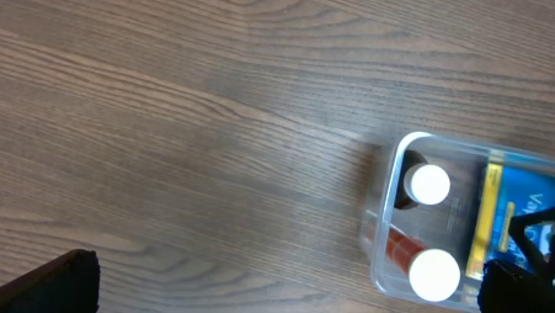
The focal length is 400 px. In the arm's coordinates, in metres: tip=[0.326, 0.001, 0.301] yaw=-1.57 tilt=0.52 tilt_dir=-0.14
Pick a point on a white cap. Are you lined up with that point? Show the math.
White cap: pixel (436, 274)
Spot straight below the gripper: (262, 184)
Offset right in the image ~ 0.114 m
Offset up in the image ~ -0.050 m
Image right, in the arm's axes = (cos(yaw), sin(yaw)) = (cos(-1.57), sin(-1.57)) = (0.001, -1.000)
Image up, in the arm's axes = (-sin(yaw), cos(yaw)) = (1.000, 0.001)
Move = offset right * image right + offset up * image up = 0.114 * (0.001, -1.000) + (-0.050) * (1.000, 0.001) = (-0.050, -0.114) m
New position = tip + move = (0.326, 0.001) + (-0.050, -0.114) = (0.276, -0.113) m
Distance to move = sqrt((-0.050)**2 + (-0.114)**2) = 0.124 m
Lined up (within 0.02 m)? 0.124 >= 0.02, so no
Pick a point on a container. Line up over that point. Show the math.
Container: pixel (438, 223)
Spot straight below the gripper: (262, 184)
Offset right in the image ~ 0.182 m
Offset up in the image ~ -0.040 m
Image right, in the arm's axes = (cos(yaw), sin(yaw)) = (cos(-1.57), sin(-1.57)) = (0.001, -1.000)
Image up, in the arm's axes = (-sin(yaw), cos(yaw)) = (1.000, 0.001)
Move = offset right * image right + offset up * image up = 0.182 * (0.001, -1.000) + (-0.040) * (1.000, 0.001) = (-0.040, -0.182) m
New position = tip + move = (0.326, 0.001) + (-0.040, -0.182) = (0.286, -0.181) m
Distance to move = sqrt((-0.040)**2 + (-0.182)**2) = 0.186 m
Lined up already (within 0.02 m)? 0.186 >= 0.02, so no
